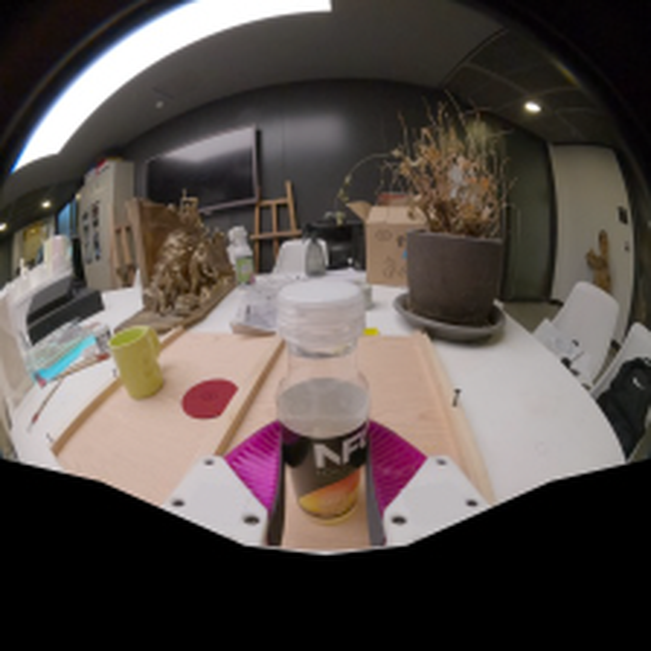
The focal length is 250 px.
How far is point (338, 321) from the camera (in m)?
0.091
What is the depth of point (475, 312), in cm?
44.0
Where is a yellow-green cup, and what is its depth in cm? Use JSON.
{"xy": [138, 350], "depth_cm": 29.4}
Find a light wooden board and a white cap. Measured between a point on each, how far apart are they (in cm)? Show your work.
Light wooden board: pixel (140, 449), depth: about 21.9 cm
White cap: pixel (312, 315), depth: about 8.9 cm
Gap across the image: about 27.6 cm
Depth gap = 21.9 - 8.9 = 13.0 cm
Distance = sqrt(gap across the image^2 + depth gap^2) = sqrt(27.6^2 + 13.0^2) = 30.5 cm
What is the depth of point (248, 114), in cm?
190.7
